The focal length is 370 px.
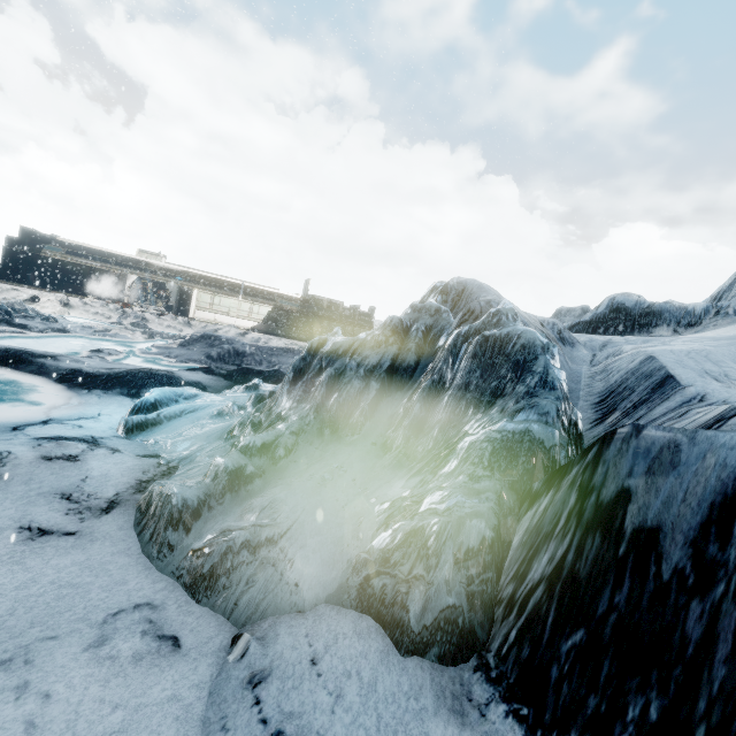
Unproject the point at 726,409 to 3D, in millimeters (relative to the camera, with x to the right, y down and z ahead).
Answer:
(3259, 382, 3348)

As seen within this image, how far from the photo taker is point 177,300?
3394 cm

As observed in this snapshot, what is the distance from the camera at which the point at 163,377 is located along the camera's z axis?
12219mm

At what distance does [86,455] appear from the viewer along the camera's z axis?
6.57 m

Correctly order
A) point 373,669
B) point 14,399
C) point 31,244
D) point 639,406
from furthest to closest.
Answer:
point 31,244 > point 14,399 > point 639,406 > point 373,669

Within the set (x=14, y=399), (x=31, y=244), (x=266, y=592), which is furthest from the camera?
(x=31, y=244)

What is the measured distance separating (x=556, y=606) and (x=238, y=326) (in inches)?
1438

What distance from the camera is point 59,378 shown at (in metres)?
11.4

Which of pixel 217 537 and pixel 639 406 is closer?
pixel 217 537

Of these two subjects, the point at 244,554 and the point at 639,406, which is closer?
the point at 244,554

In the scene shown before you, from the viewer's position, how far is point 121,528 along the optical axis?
16.9 ft

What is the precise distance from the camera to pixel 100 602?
156 inches

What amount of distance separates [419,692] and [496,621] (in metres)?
0.87

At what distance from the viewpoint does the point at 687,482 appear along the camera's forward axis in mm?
2604

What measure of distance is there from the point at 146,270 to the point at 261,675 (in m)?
43.6

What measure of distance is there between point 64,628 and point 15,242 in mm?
39165

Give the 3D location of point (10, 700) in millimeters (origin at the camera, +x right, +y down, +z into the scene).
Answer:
(-2773, 2585, 2857)

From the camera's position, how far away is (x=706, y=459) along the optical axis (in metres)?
2.58

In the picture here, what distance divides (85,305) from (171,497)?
30452 millimetres

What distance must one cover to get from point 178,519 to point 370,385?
3.30 metres

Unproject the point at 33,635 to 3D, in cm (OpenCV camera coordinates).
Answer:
(-313, 251, 345)

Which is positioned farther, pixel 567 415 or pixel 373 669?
pixel 567 415

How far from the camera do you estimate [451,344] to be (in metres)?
5.52
